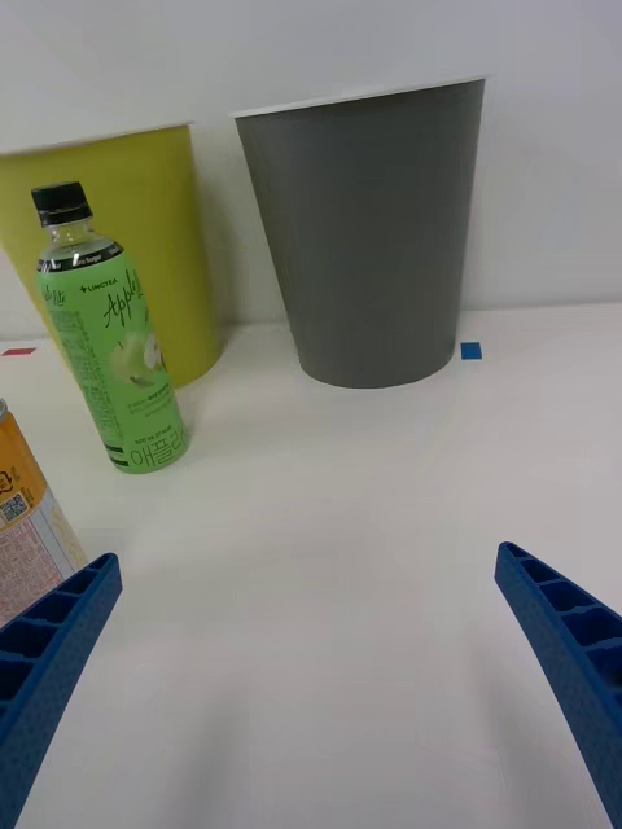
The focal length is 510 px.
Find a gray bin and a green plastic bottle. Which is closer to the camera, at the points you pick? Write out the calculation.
Gray bin: pixel (371, 233), depth ≈ 38.0 cm
Green plastic bottle: pixel (109, 340), depth ≈ 33.4 cm
Compare the depths: 33.4 < 38.0
Closer: green plastic bottle
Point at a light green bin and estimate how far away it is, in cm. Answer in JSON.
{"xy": [156, 246], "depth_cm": 43.5}
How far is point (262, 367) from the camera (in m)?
0.528
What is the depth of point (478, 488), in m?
0.334
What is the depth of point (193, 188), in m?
0.464
